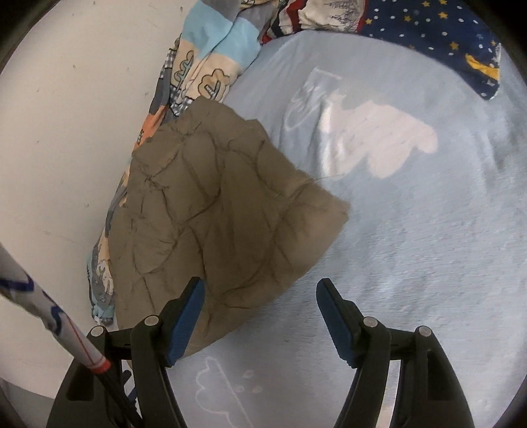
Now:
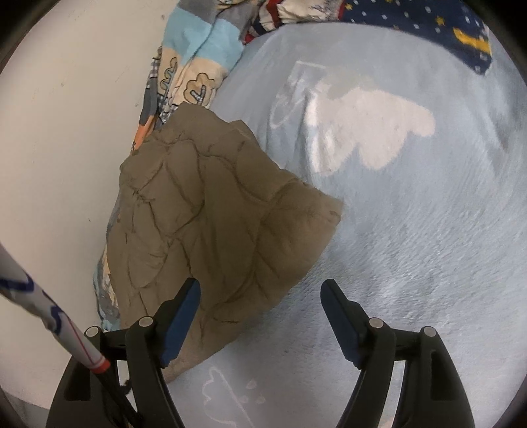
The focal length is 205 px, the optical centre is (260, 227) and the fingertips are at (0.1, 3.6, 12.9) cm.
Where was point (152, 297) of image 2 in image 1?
[158, 282]
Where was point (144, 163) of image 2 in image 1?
[158, 152]
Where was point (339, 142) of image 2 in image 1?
[349, 150]
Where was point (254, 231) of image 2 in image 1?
[273, 223]
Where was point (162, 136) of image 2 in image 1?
[178, 126]
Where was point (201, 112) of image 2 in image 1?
[218, 107]
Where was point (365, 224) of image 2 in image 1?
[368, 225]
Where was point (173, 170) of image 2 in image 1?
[189, 160]
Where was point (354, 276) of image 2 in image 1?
[356, 272]
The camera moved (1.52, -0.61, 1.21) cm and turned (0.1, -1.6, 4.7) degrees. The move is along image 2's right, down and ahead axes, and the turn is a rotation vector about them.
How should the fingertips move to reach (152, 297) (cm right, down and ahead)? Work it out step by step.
In image 1: (158, 282)
Lens distortion: too large to triangulate
Depth by eye ~ 20.9 cm
Right of the camera ~ -12.9 cm
Down from the camera ~ 8.3 cm
Offset = (right, down, depth) - fingertips = (-12.9, 8.3, 20.9) - (0.1, 3.6, 12.9) = (-13.0, 4.7, 8.0) cm
Would closing now pinch that exact spot? no
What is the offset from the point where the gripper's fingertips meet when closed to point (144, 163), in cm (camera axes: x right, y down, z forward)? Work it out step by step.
In image 1: (158, 152)
Lens distortion: too large to triangulate
Depth by eye ~ 23.1 cm
Right of the camera ~ -15.4 cm
Down from the camera ~ -8.5 cm
Offset = (right, down, depth) - fingertips = (-15.4, -8.5, 23.1) - (0.1, 3.6, 12.9) = (-15.5, -12.1, 10.2) cm
Would closing now pinch that exact spot? no
